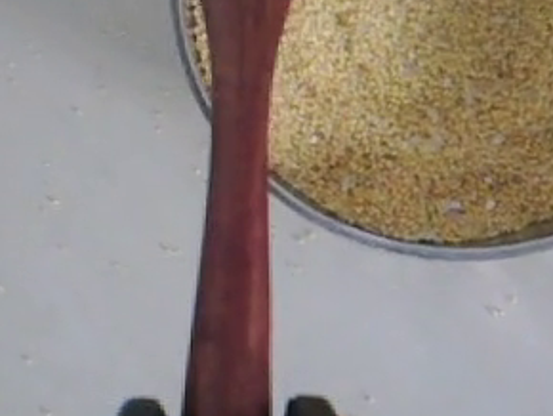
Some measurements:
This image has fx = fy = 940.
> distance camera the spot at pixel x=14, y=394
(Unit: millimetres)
288 millimetres
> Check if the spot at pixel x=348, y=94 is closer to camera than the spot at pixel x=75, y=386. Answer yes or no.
yes
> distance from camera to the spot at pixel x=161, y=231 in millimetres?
290 millimetres
